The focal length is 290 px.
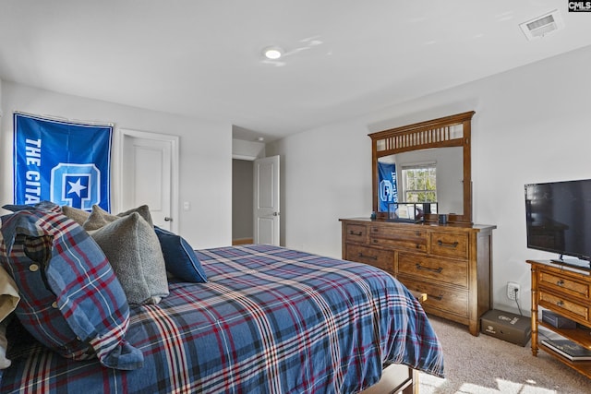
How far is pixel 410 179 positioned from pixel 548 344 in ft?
6.42

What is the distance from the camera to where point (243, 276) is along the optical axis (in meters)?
1.48

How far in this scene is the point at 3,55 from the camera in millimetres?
2477

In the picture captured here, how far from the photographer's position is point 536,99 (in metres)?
2.61

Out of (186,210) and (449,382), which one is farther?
(186,210)

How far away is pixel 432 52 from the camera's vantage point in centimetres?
242

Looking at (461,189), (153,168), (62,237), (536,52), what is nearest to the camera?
(62,237)

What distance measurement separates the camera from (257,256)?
6.52 feet

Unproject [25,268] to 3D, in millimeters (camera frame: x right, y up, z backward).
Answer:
(-677, -178, -715)

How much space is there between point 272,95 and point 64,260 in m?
3.05

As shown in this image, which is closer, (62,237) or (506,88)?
(62,237)

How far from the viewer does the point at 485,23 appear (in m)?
2.03

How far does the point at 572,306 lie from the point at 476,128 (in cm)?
181

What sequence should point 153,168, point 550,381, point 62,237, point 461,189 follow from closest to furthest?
point 62,237 → point 550,381 → point 461,189 → point 153,168

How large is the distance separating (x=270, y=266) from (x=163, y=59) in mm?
2118

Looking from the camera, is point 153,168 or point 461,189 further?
point 153,168

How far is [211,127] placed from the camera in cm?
450

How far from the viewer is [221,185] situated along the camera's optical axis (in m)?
4.59

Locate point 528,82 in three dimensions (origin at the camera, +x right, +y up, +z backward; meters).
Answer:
(2.17, 1.07, -2.66)

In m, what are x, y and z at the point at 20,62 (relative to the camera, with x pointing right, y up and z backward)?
(-2.49, 1.22, -2.59)

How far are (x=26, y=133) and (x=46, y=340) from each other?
3.43 m

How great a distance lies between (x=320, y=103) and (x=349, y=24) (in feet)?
5.54

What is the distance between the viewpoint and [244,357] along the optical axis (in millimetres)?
945
